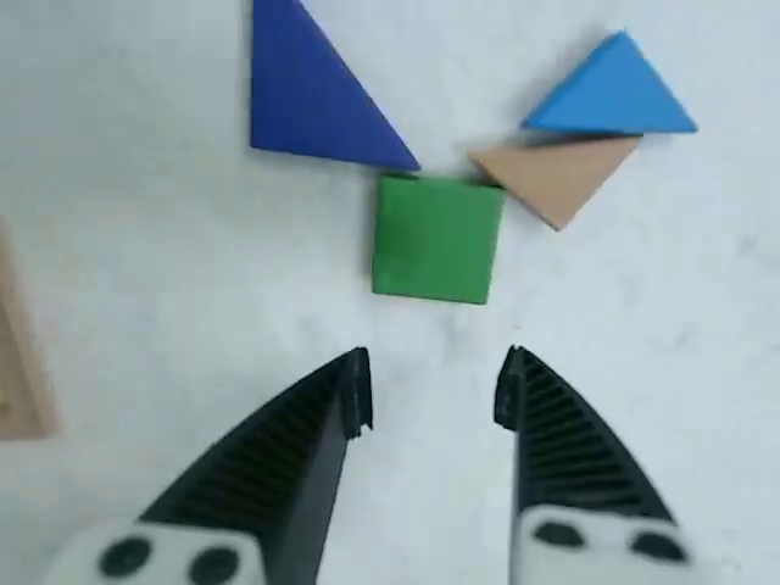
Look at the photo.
Teleop here, how wide is the green square so I can set the jaws in centimetres? Round it. Write numbers in words.
Four centimetres.
I want to know how far the light blue triangle @ (609, 92) is from the camera. [centimetres] Round it. Write numbers in words.
Fourteen centimetres.
How far are the dark blue triangle @ (310, 96) and the light blue triangle @ (609, 92) from each other in centimetres? Round it. Write numbers in words.
Eight centimetres.
